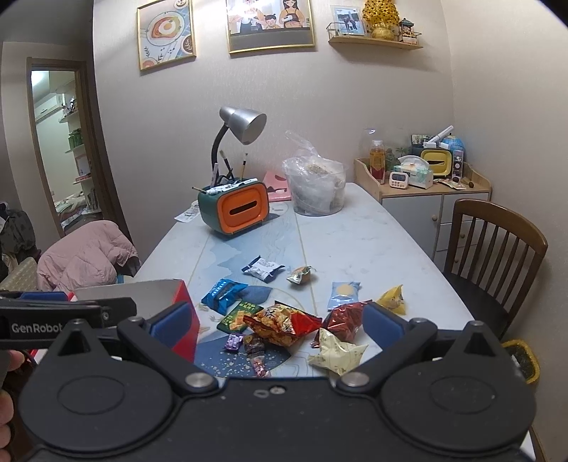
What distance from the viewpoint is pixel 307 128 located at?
1.127 metres

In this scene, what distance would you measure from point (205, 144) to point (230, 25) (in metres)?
0.597

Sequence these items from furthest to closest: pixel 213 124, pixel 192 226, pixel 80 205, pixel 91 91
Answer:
pixel 80 205 → pixel 91 91 → pixel 213 124 → pixel 192 226

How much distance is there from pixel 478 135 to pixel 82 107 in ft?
10.792

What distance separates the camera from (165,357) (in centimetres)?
6.4

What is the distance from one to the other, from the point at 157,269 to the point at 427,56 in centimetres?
149.9

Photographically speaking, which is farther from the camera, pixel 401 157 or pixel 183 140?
pixel 183 140

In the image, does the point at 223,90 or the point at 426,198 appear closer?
the point at 426,198

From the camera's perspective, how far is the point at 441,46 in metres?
0.883

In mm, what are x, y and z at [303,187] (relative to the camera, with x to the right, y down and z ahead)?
(81, -180, 853)

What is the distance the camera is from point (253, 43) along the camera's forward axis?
92.8cm

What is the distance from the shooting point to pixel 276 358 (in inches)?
15.82

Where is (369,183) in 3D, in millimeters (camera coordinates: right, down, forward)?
(367, -239, 1012)

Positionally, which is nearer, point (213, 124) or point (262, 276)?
point (262, 276)

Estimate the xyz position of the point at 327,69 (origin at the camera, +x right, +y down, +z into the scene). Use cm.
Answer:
(22.1, -77.8, 99.7)

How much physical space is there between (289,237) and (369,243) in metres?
0.231

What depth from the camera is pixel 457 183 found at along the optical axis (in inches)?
38.42

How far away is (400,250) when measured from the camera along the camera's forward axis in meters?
0.636

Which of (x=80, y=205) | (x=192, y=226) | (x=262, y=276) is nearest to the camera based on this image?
(x=262, y=276)

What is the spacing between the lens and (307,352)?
1.332 ft

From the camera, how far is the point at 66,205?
2863 mm

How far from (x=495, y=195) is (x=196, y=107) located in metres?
1.441

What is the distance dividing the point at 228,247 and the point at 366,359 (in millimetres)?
507
